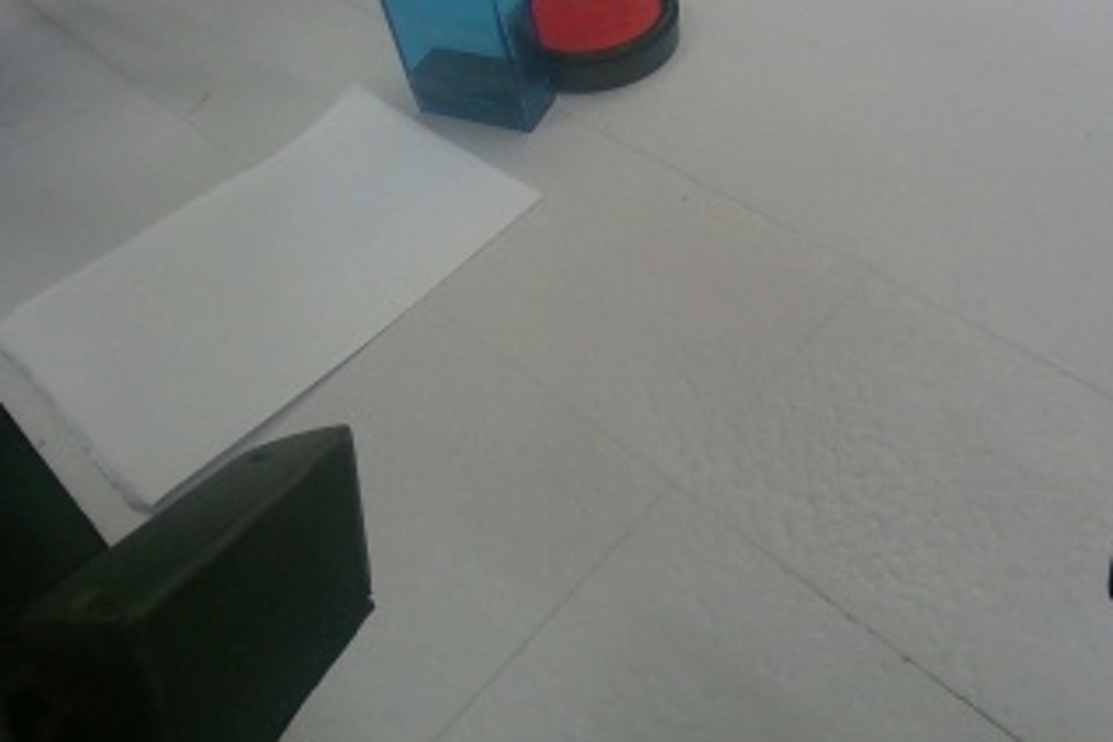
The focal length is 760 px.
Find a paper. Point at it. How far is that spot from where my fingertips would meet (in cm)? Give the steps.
Where the fingertips would meet: at (727, 449), depth: about 11.2 cm
Paper: at (190, 330), depth: about 23.8 cm
Forward = object depth - fingertip depth = 23.8 - 11.2 = 12.6 cm
Right of the fingertips: about -15.9 cm
Down from the fingertips: about -3.0 cm
Distance = sqrt(forward^2 + right^2 + down^2) = sqrt(12.6^2 + (-15.9)^2 + (-3.0)^2) = 20.5 cm
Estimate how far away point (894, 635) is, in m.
0.172
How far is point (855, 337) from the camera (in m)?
0.217
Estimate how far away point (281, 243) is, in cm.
25.6
